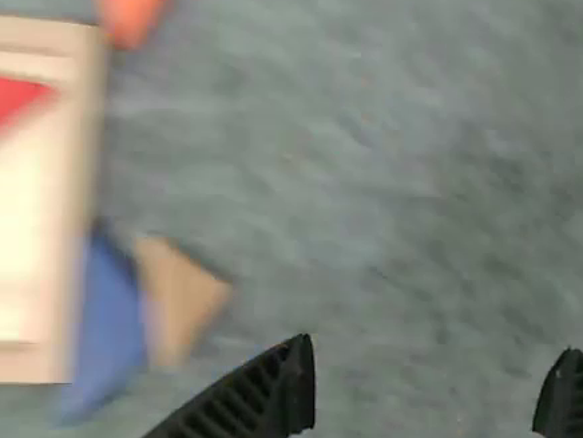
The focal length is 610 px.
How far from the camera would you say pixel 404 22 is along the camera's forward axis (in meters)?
0.221

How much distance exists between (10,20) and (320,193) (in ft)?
0.383

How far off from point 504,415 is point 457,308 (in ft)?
0.147

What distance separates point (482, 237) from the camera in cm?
22.2

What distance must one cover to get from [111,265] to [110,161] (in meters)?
0.036

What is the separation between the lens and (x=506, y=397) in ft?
0.726

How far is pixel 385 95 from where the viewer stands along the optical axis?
221 millimetres

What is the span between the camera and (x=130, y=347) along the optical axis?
215 millimetres

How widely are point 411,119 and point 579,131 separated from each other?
0.209 feet

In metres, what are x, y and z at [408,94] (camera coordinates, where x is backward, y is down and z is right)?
(-0.221, -0.045, 0.042)

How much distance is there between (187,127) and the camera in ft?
0.718

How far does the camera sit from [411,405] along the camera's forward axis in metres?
0.220

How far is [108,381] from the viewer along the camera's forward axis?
21.7 cm

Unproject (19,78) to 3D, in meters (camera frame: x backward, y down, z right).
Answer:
(-0.213, -0.046, -0.090)

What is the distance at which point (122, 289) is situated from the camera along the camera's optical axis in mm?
213

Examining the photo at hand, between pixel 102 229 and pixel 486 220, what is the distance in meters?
0.138

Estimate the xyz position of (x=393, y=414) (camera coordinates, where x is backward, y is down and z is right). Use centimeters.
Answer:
(-22.0, 7.2, 3.8)

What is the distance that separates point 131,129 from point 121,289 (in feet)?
0.183
